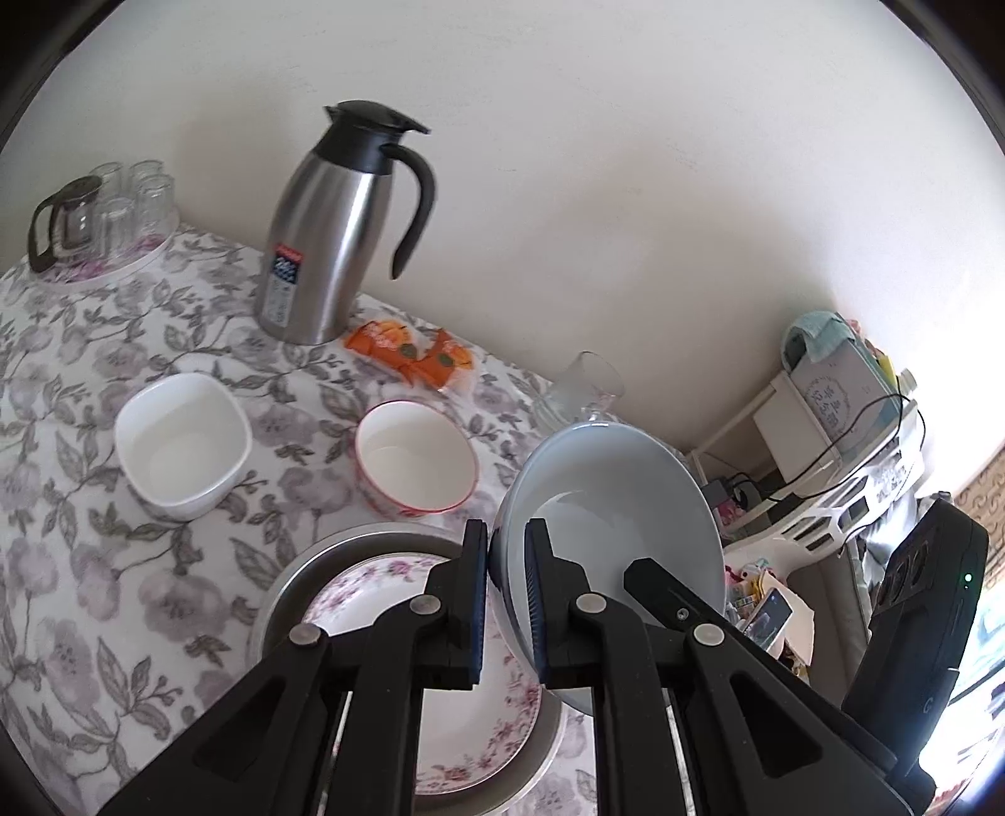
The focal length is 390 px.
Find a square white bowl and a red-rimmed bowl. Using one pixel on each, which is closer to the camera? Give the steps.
Square white bowl: at (183, 434), depth ≈ 25.7 cm
Red-rimmed bowl: at (416, 463), depth ≈ 38.2 cm
Depths: 25.7 < 38.2
Answer: square white bowl
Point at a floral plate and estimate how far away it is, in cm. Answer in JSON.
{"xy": [472, 732], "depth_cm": 22.0}
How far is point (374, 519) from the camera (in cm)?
32.6
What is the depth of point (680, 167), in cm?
39.5
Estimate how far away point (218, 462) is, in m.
0.27
